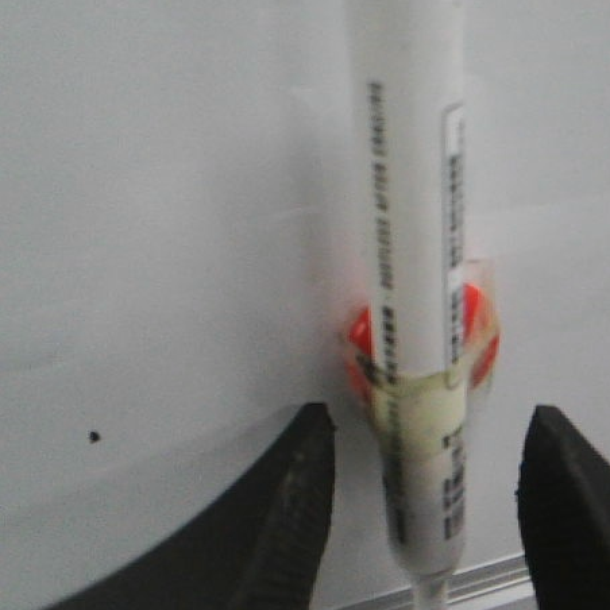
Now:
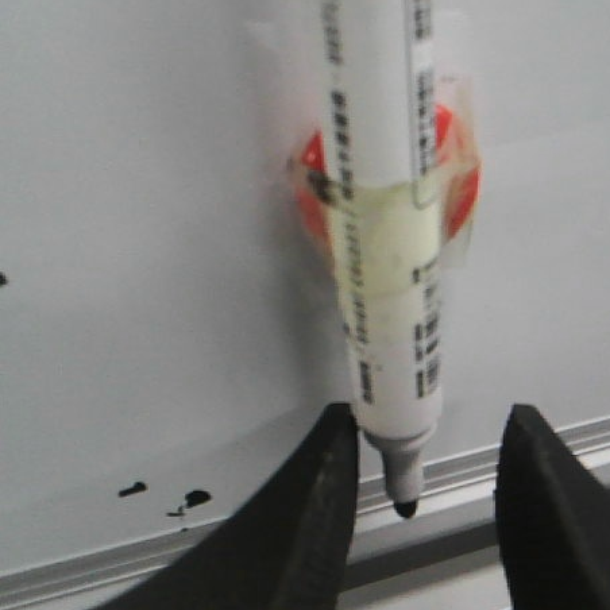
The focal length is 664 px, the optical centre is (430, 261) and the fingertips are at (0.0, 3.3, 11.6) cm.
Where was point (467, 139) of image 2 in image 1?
[490, 314]
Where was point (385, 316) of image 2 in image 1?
[419, 475]
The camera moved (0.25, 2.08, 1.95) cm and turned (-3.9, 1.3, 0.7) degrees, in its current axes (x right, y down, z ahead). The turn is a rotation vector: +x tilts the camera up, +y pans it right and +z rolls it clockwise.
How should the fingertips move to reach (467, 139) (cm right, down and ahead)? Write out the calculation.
In image 1: (490, 314)
Lens distortion: small
With the camera's turn undone = (490, 314) rotated by (3.9, -1.3, -0.7) degrees = (475, 268)
Parallax in y = 268 − 139 = 129 px
Pixels from centre = 268 − 261 = 7 px
Depth = (focal length × move down − pixels from centre × move ahead) ÷ parallax = (664 × 2.08 − 7 × 1.95) ÷ 129 = (1381.12 − 13.65) ÷ 129 = 1367.47 ÷ 129 = 10.6 cm
Right of the camera = (x − centre x) × depth ÷ focal length = (467 − 430) × 10.6 ÷ 664 = 0.6 cm
Down from the camera = (y − centre y) × depth ÷ focal length = (139 − 261) × 10.6 ÷ 664 = -1.9 cm
Offset = (right, down, depth) − fingertips = (0.6, -1.9, 10.6) − (0.0, 3.3, 11.6) = (0.6, -5.2, -1.0) cm
Is that point where the fingertips would close? no
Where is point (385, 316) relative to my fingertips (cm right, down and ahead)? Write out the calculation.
In image 1: (419, 475)
Lens distortion: small
With the camera's turn undone = (419, 475) rotated by (3.9, -1.3, -0.7) degrees = (407, 426)
Parallax in y = 426 − 316 = 110 px
Pixels from centre = 426 − 261 = 165 px
Depth = (focal length × move down − pixels from centre × move ahead) ÷ parallax = (664 × 2.08 − 165 × 1.95) ÷ 110 = (1381.12 − 321.75) ÷ 110 = 1059.37 ÷ 110 = 9.6 cm
Right of the camera = (x − centre x) × depth ÷ focal length = (385 − 430) × 9.6 ÷ 664 = -0.7 cm
Down from the camera = (y − centre y) × depth ÷ focal length = (316 − 261) × 9.6 ÷ 664 = 0.8 cm
Offset = (right, down, depth) − fingertips = (-0.7, 0.8, 9.6) − (0.0, 3.3, 11.6) = (-0.7, -2.5, -2.0) cm
Is that point where the fingertips would close? no
